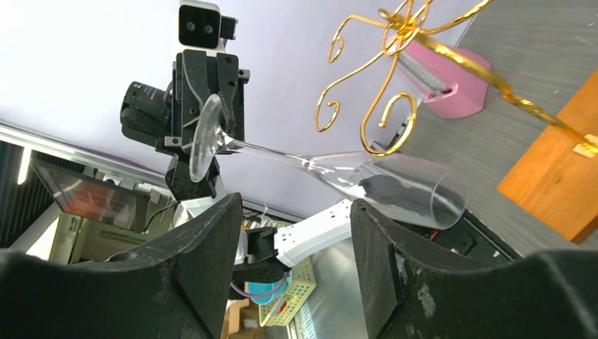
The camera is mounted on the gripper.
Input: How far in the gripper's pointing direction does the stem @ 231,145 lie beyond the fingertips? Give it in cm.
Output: 9.4
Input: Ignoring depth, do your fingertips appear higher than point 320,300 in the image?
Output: yes
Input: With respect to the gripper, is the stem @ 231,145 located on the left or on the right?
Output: left
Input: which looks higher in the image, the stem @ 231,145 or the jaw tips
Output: the stem @ 231,145
